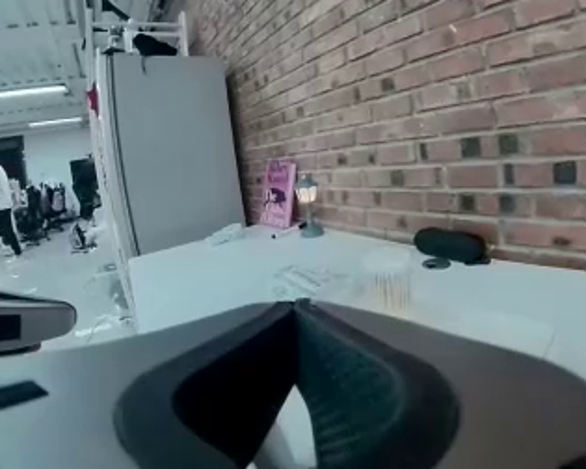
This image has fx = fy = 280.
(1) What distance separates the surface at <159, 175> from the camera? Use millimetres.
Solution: Estimated at 1046 millimetres.
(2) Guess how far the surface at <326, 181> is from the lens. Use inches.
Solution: It's 34.8 inches away.
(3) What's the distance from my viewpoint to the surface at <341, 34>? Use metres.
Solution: Depth: 0.640 metres.
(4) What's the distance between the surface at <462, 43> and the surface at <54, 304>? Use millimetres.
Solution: It comes to 720 millimetres.
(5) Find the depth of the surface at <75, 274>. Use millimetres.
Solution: Maybe 2696 millimetres.
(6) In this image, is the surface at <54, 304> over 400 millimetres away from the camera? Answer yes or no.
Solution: No
